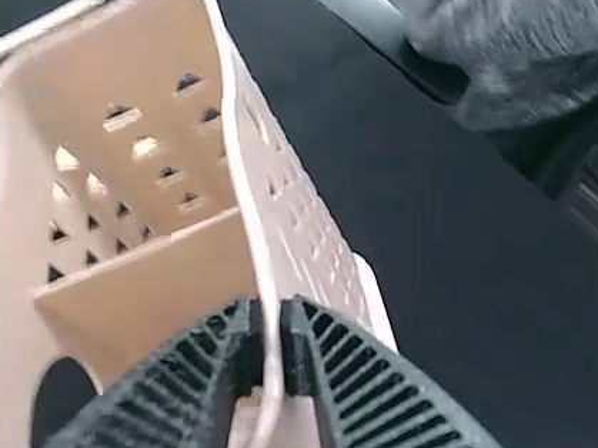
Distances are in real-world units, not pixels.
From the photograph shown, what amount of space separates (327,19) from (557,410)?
0.303 meters

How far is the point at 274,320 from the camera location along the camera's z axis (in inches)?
5.18

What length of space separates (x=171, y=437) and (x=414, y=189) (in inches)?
12.56

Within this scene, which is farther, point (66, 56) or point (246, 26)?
point (246, 26)

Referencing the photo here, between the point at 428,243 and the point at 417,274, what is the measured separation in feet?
0.081

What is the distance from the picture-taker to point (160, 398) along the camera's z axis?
101 mm

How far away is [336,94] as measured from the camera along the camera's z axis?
0.428 metres

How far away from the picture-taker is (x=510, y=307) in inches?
14.23

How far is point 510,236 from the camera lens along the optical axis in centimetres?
39.2

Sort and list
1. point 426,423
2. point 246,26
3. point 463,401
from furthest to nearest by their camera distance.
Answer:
1. point 246,26
2. point 463,401
3. point 426,423

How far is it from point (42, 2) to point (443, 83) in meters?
0.281

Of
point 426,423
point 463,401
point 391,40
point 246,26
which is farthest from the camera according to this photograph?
point 391,40

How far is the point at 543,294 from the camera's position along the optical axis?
37.2 centimetres

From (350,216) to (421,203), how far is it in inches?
1.93

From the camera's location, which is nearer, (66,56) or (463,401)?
(66,56)

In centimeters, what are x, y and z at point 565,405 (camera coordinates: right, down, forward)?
(13.9, 9.5, 33.4)

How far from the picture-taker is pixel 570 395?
338mm

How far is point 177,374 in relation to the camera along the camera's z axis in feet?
0.351

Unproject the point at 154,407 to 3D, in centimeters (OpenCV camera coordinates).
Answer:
(-2.2, 2.8, 9.8)

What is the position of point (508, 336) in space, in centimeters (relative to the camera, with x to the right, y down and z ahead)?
(11.5, 6.1, 35.1)

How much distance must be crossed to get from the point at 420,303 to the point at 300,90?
162mm

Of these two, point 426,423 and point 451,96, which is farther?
point 451,96

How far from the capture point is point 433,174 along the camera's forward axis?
0.407 meters
